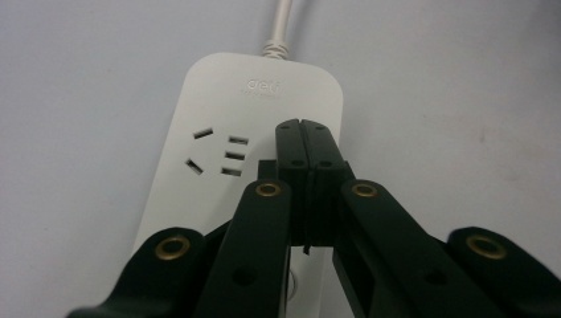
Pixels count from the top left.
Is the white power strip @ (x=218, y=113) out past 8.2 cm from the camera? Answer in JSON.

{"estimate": true}

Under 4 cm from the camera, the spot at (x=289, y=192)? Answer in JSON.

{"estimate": false}

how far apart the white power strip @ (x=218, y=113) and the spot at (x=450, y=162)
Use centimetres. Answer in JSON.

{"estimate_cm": 11.6}

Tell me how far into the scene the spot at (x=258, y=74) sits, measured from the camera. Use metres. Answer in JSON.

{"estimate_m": 0.123}

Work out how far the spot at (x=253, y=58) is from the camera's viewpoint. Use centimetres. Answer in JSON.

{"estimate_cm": 12.6}

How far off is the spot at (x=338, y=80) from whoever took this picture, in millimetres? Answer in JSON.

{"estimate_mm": 159}

